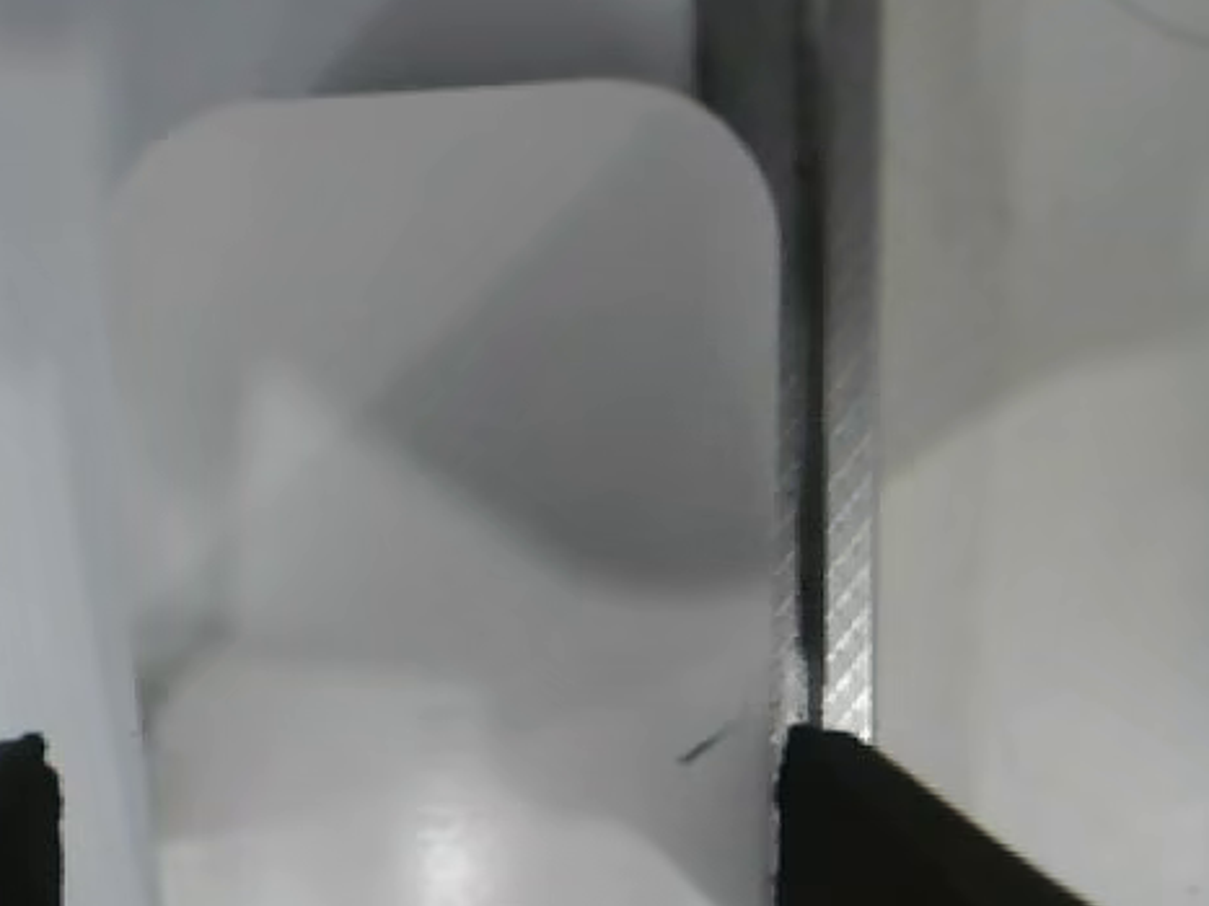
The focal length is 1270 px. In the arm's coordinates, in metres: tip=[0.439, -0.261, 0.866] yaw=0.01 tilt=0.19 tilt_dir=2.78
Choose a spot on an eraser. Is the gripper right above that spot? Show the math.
Eraser: pixel (443, 622)
Going straight down, the gripper lands at: (411, 811)
Offset right in the image ≈ 0.003 m
Offset up in the image ≈ 0.019 m
Image right, in the arm's axes = (cos(yaw), sin(yaw)) = (cos(0.01), sin(0.01)) = (1.000, 0.010)
Image up, in the arm's axes = (-sin(yaw), cos(yaw)) = (-0.010, 1.000)
Move = offset right × image right + offset up × image up = 0.003 × (1.000, 0.010) + 0.019 × (-0.010, 1.000) = (0.003, 0.019) m
New position = tip + move = (0.439, -0.261) + (0.003, 0.019) = (0.442, -0.242) m
Length of the move = √(0.003² + 0.019²) = 0.019 m
Lined up (within 0.02 m)? 0.019 < 0.02, so yes
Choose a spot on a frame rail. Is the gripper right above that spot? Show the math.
Frame rail: pixel (821, 361)
Going straight down, the gripper lands at: (411, 811)
Offset right in the image ≈ 0.039 m
Offset up in the image ≈ 0.037 m
Image right, in the arm's axes = (cos(yaw), sin(yaw)) = (cos(0.01), sin(0.01)) = (1.000, 0.010)
Image up, in the arm's axes = (-sin(yaw), cos(yaw)) = (-0.010, 1.000)
Move = offset right × image right + offset up × image up = 0.039 × (1.000, 0.010) + 0.037 × (-0.010, 1.000) = (0.039, 0.037) m
New position = tip + move = (0.439, -0.261) + (0.039, 0.037) = (0.478, -0.224) m
Length of the move = √(0.039² + 0.037²) = 0.054 m
Lined up (within 0.02 m)? 0.054 ≥ 0.02, so no
